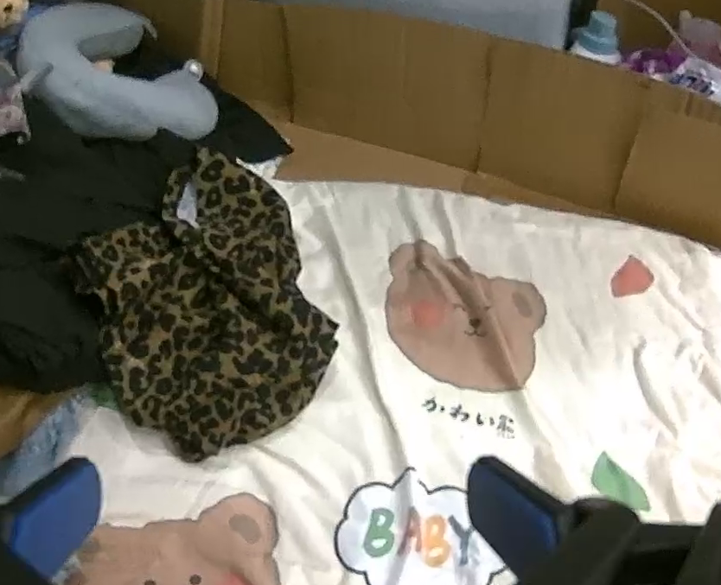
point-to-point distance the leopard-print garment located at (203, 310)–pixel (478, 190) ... 0.452 meters
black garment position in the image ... (13, 258)
